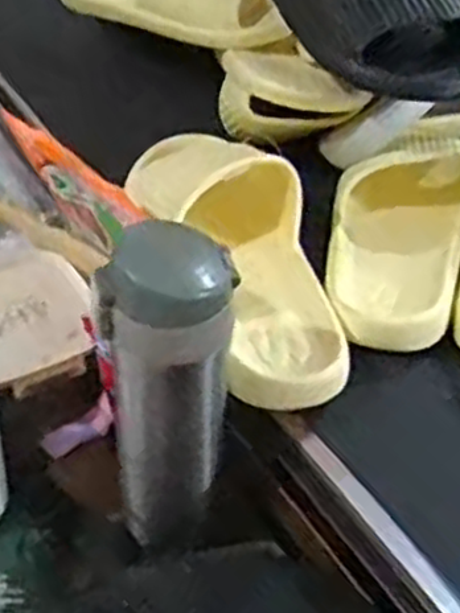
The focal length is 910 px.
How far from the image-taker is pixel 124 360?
47.3 centimetres

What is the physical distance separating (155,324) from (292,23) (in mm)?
300

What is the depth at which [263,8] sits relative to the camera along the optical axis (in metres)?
0.70

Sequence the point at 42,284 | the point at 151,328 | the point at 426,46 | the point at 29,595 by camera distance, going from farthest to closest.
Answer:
1. the point at 42,284
2. the point at 426,46
3. the point at 29,595
4. the point at 151,328

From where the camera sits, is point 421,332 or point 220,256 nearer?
point 220,256

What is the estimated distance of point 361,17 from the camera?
0.60m

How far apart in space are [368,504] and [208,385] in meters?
0.11

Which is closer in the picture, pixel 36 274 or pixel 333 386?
pixel 333 386

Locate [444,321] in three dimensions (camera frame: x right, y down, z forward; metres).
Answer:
(0.137, 0.010, 0.575)

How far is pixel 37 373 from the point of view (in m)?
0.63

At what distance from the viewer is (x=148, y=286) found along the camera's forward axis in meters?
0.44

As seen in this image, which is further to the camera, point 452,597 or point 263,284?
point 263,284

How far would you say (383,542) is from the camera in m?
0.49

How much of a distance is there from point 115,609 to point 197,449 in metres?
0.10

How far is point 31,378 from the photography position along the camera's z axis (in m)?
0.62

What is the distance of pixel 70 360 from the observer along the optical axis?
2.077 ft

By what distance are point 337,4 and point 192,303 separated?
276mm

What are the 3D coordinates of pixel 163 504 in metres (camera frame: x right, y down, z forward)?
(-0.041, 0.121, 0.567)

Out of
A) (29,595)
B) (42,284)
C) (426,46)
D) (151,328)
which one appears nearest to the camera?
(151,328)

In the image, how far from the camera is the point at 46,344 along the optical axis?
2.138 feet

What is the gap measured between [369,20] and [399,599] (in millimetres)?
368

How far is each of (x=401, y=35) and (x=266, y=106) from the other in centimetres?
11.0

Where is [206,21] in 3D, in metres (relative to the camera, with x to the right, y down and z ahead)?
(-0.020, -0.241, 0.761)
